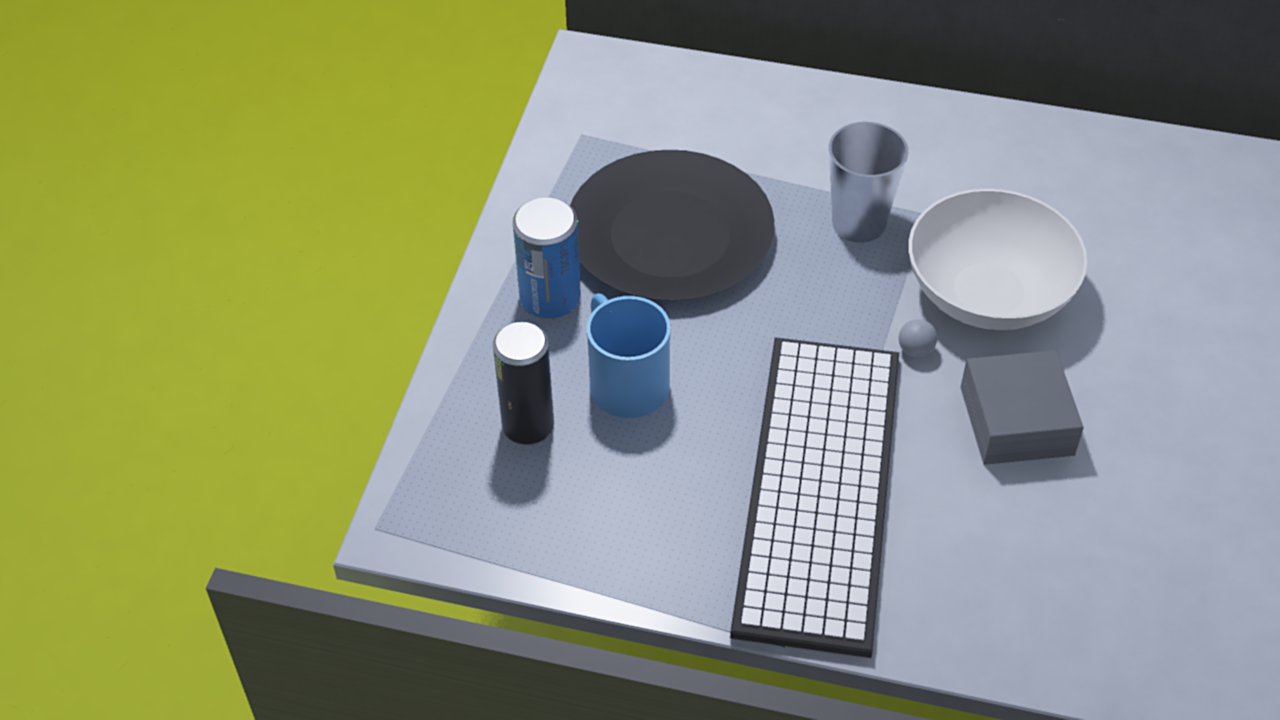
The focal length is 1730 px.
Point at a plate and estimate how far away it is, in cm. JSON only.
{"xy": [672, 224], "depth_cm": 191.8}
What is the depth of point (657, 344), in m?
1.76
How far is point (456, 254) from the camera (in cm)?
296.8
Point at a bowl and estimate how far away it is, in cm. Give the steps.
Pixel: (996, 258)
Endpoints: (910, 259), (1086, 259)
Size in pixels = 1086 − 910 = 176 px
Actual size ≈ 18.3 cm
Distance = focal length × actual size / size in pixels = 1730 × 18.3 / 176 = 179.9 cm
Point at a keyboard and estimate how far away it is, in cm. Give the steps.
Pixel: (818, 499)
Endpoints: (752, 488), (885, 505)
Size in pixels = √((885 − 752)² + (505 − 488)²) = 134 px
Actual size ≈ 12.9 cm
Distance = focal length × actual size / size in pixels = 1730 × 12.9 / 134 = 166.5 cm
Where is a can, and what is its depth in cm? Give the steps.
Pixel: (524, 383)
Endpoints: (497, 385), (550, 381)
Size in pixels = √((550 − 497)² + (385 − 381)²) = 53 px
Actual size ≈ 5.1 cm
Distance = focal length × actual size / size in pixels = 1730 × 5.1 / 53 = 166.5 cm
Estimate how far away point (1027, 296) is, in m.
1.85
